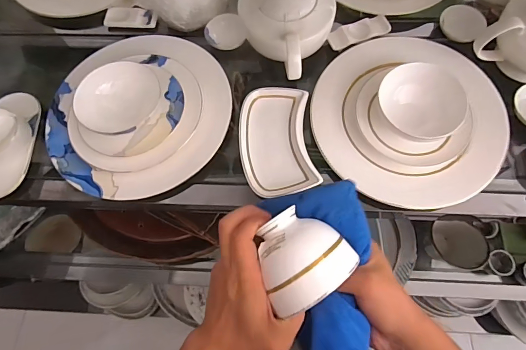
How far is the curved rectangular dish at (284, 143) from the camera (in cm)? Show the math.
Edges: (279, 87), (279, 196)
True size ~ 15.2 cm
Apparent size = 196 - 87 = 109 px
Focal length ~ 360 px
Depth = focal length * true size / apparent size = 360 * 15.2 / 109 = 50.2 cm
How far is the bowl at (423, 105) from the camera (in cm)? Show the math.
Edges: (378, 101), (467, 101)
True size ~ 11.5 cm
Apparent size = 467 - 378 = 89 px
Depth = focal length * true size / apparent size = 360 * 11.5 / 89 = 46.5 cm
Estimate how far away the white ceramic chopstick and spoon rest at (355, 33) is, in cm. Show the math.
Edges: (328, 42), (388, 21)
True size ~ 10.0 cm
Apparent size = sqrt((388 - 328)**2 + (42 - 21)**2) = 64 px
Depth = focal length * true size / apparent size = 360 * 10.0 / 64 = 56.2 cm
